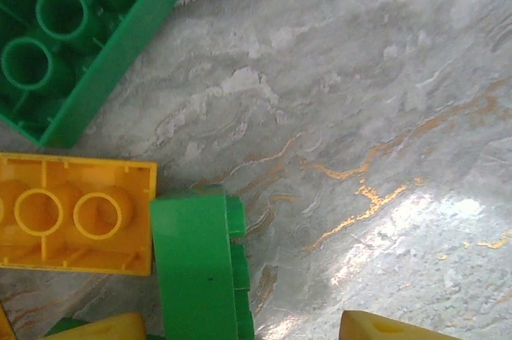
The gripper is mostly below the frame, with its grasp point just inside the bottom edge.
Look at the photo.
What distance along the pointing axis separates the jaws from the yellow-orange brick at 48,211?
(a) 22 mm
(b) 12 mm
(a) 22 mm
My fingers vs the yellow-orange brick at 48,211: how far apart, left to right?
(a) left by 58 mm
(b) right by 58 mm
(a) left by 58 mm
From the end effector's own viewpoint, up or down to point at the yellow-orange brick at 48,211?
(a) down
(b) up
(b) up
